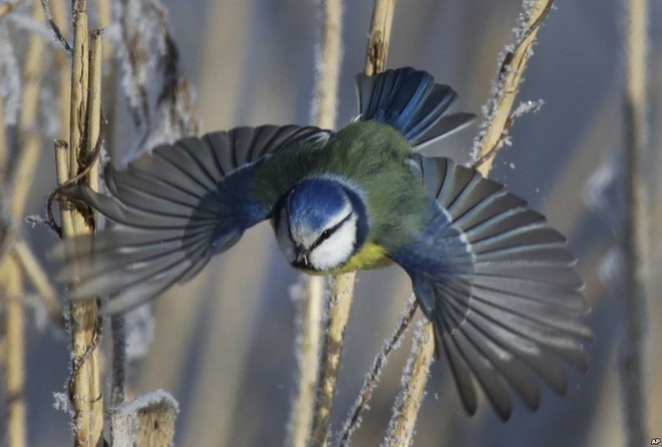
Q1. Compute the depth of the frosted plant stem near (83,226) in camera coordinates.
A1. Around 40.1 cm.

